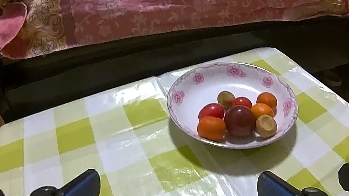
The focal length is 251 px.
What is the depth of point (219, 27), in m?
0.451
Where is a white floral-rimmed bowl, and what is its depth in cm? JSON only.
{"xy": [266, 81], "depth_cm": 37.9}
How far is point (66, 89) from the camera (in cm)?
39.9
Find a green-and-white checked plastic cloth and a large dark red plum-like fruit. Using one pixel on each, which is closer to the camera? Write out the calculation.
Green-and-white checked plastic cloth: pixel (122, 129), depth ~ 34.8 cm
Large dark red plum-like fruit: pixel (239, 120), depth ~ 30.0 cm
Depths: 30.0 < 34.8
Answer: large dark red plum-like fruit
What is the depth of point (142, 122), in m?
0.358
